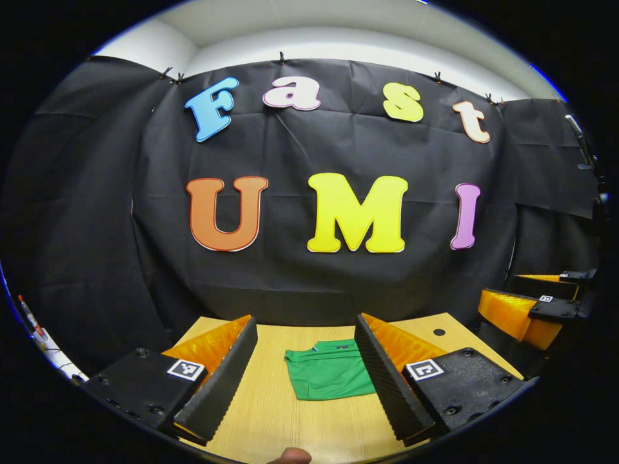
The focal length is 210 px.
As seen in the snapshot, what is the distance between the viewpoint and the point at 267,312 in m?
0.70

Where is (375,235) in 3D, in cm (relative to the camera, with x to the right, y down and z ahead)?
(22.0, 1.3, 66.2)

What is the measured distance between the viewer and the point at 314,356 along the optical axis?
0.54 meters

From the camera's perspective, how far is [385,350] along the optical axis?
8.7 centimetres

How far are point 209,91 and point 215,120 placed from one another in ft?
0.45

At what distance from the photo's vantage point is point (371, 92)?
518 mm

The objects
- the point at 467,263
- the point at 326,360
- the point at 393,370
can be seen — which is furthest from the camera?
the point at 467,263

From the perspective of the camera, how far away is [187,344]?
0.270 ft

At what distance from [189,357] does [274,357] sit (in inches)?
24.10

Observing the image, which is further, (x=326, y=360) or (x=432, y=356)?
(x=326, y=360)

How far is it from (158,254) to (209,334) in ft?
2.28

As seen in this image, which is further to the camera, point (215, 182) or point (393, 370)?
point (215, 182)

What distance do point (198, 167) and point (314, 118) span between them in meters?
0.42

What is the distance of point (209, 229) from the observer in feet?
2.03

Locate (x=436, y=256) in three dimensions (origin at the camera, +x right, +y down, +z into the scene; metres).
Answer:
(0.505, 0.107, 0.703)

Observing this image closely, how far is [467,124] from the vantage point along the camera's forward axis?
1.882 ft

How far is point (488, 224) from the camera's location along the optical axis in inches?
27.77
